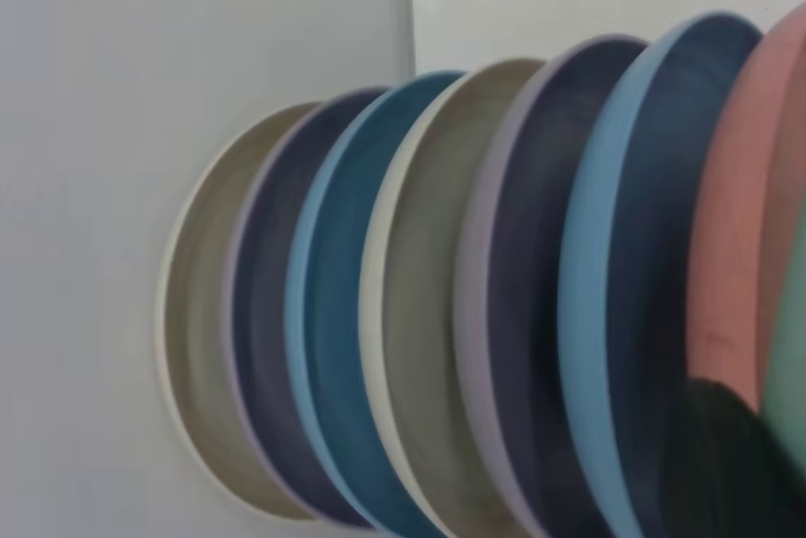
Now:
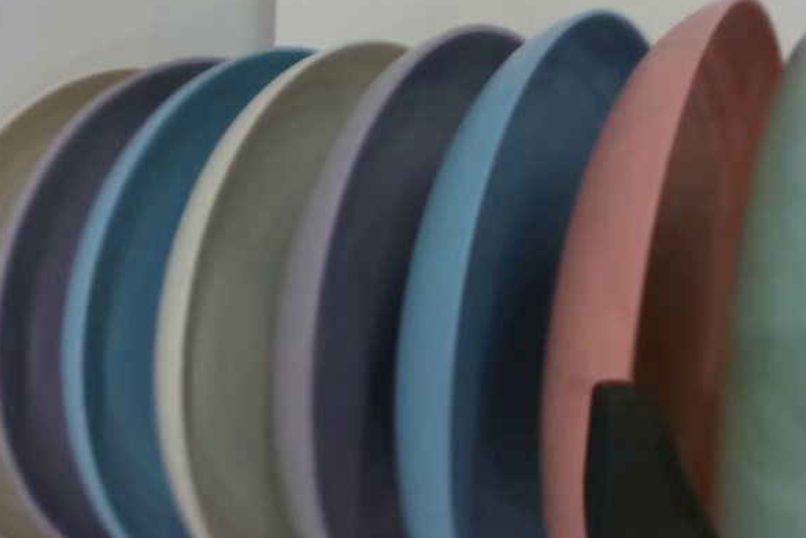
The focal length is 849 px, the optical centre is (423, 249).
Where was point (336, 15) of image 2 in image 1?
[468, 32]
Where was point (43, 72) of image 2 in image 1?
[233, 118]
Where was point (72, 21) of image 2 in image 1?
[251, 71]
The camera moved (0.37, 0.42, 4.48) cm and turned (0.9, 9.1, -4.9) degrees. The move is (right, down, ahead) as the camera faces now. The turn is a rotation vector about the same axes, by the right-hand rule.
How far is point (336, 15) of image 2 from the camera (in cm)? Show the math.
Same point in image 1: (468, 32)
Lens distortion: small
Corrected for the turn = (468, 32) rotated by (-0.9, -9.1, 4.9) degrees = (351, 44)
Parallax in y = 44 - 15 = 29 px
Pixels from centre = 44 - 249 = -205 px
Depth = (focal length * move down - pixels from centre * move ahead) / parallax = (849 * 0.42 - (-205) * 4.48) / 29 = (356.58 - (-918.4)) / 29 = 1274.98 / 29 = 44.0 cm
